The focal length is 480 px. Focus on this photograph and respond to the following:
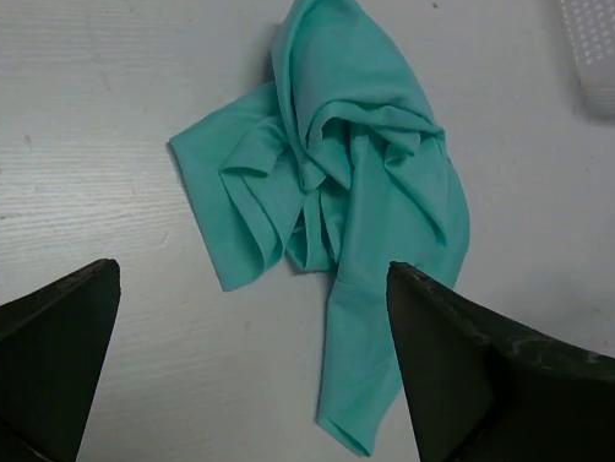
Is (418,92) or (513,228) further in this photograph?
(513,228)

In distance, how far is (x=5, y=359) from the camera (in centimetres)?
8.4

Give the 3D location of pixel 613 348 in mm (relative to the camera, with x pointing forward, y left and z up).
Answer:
(560, -336, -130)

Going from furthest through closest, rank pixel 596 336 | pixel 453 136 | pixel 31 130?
pixel 596 336 > pixel 453 136 > pixel 31 130

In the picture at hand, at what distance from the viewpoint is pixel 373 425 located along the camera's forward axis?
0.383 meters

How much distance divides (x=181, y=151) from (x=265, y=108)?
7.3cm

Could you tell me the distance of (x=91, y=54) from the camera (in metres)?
0.312

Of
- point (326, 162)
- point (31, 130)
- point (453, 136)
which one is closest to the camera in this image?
point (31, 130)

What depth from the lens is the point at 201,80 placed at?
0.352m

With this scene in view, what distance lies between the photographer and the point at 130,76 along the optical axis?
324 mm

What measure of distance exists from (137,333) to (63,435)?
0.670 ft

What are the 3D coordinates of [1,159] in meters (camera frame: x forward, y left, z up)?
(0.277, 0.187, 0.043)

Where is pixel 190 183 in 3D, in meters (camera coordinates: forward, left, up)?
(0.332, 0.082, 0.034)

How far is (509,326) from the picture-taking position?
0.319 feet

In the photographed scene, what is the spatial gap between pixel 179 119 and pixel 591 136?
0.507m

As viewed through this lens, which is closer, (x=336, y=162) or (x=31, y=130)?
(x=31, y=130)

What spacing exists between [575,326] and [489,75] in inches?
11.06

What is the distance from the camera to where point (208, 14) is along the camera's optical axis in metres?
0.362

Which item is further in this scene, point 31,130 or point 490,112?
point 490,112

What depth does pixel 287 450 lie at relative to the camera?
1.137ft

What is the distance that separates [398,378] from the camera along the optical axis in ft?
1.315

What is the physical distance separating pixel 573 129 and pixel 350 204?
375 millimetres

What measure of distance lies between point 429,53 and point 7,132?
383 mm
